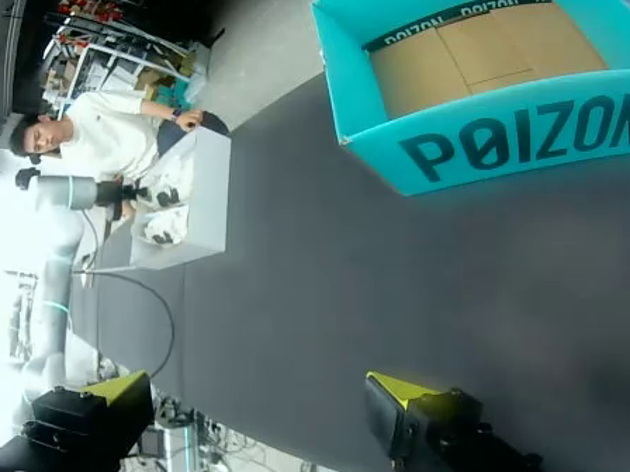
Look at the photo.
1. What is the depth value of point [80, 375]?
Somewhere near 307.9 cm.
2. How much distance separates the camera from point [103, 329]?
About 127.1 cm.
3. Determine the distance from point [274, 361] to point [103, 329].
Just about 137.6 cm.
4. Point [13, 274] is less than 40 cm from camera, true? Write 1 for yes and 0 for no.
0
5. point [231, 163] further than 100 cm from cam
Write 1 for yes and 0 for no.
0
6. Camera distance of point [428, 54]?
I'd estimate 39.2 cm.
